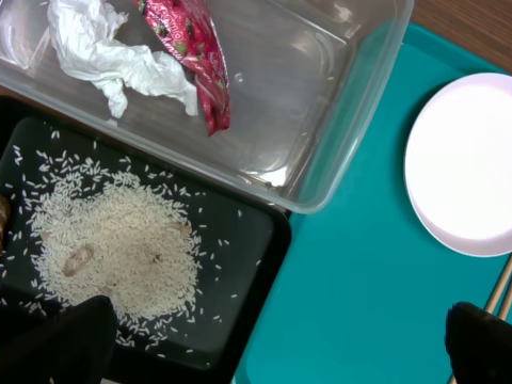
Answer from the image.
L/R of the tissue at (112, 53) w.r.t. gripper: Left
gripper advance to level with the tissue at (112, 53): 22 cm
